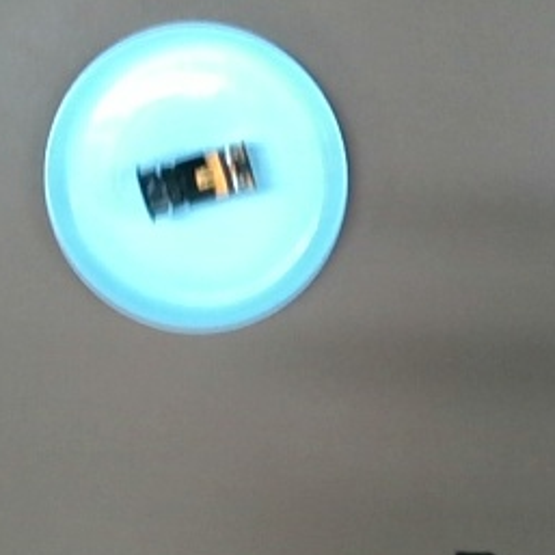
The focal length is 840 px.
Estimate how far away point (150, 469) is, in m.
0.566
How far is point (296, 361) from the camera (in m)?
0.549
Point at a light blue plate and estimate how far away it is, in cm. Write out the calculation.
Pixel: (182, 89)
Opposite edges: (196, 22), (196, 331)
Span in pixels = 331 - 22 = 309 px
True span ≈ 18.9 cm
Distance = focal length * true span / span in pixels = 840 * 18.9 / 309 = 51.4 cm
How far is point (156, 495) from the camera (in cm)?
57.0
